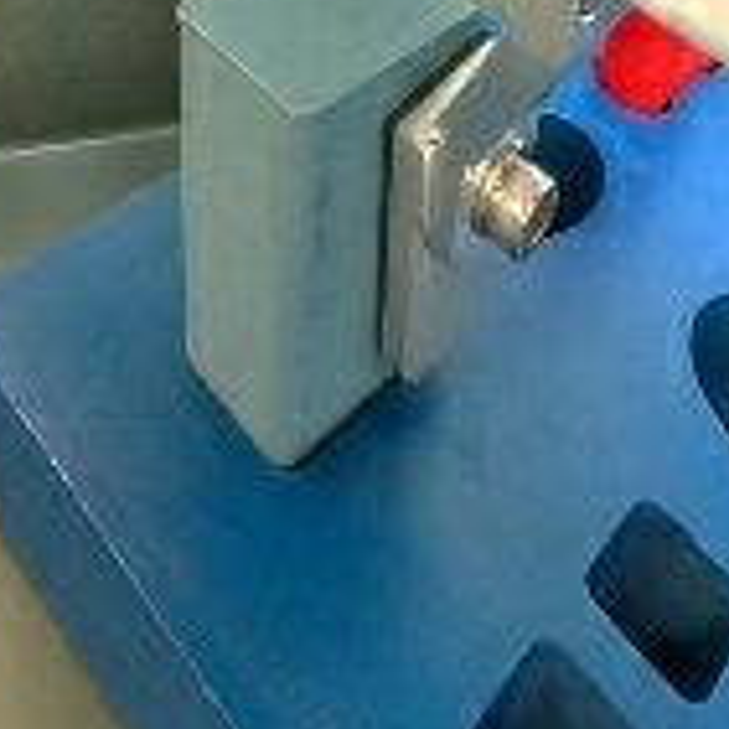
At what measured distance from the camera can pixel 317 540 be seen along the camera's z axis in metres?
0.126

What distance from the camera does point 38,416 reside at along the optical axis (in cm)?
12.8

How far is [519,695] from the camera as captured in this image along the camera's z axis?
5.19 inches

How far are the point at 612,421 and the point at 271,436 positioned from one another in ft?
0.217

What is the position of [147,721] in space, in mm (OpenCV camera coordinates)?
(-37, 46, 134)

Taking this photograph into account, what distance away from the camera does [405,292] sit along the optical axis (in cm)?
12.4

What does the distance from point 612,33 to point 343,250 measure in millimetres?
130

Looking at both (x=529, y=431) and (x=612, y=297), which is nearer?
(x=529, y=431)

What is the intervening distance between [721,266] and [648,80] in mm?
46

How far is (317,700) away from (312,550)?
19 mm

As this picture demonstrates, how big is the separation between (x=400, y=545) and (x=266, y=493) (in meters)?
0.022

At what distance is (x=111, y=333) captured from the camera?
0.140 m

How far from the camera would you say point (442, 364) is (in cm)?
15.2

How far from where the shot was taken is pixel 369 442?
0.139 m

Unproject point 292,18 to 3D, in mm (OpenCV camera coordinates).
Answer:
(-10, -36, 112)

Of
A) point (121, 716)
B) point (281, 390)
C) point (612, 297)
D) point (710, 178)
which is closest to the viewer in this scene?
point (281, 390)

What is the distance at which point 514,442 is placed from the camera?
0.479 feet

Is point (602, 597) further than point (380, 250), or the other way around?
point (602, 597)

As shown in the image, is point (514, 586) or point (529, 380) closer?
point (514, 586)

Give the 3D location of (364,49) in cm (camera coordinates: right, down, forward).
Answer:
(0.0, -3.2, 10.9)

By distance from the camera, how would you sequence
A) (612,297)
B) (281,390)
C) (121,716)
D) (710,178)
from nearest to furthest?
(281,390)
(121,716)
(612,297)
(710,178)

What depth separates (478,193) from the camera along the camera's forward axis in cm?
11.7
